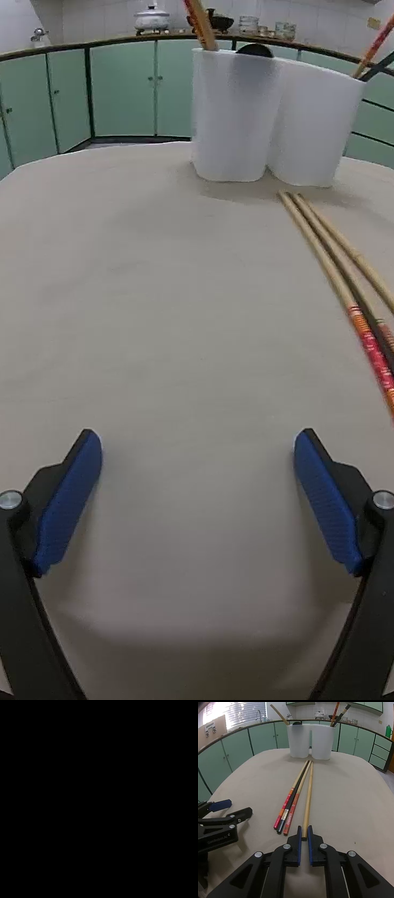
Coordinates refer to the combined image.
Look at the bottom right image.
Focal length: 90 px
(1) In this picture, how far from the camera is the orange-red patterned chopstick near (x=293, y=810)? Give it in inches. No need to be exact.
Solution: 6
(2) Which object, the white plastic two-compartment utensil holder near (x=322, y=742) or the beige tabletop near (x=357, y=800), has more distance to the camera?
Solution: white plastic two-compartment utensil holder
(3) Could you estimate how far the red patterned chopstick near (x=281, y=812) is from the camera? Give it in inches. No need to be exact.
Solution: 6
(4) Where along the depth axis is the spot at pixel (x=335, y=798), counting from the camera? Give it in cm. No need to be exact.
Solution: 16
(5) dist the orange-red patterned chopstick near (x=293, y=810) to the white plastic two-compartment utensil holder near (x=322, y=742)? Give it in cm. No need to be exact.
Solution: 23
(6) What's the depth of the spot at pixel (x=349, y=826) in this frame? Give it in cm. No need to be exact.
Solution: 12
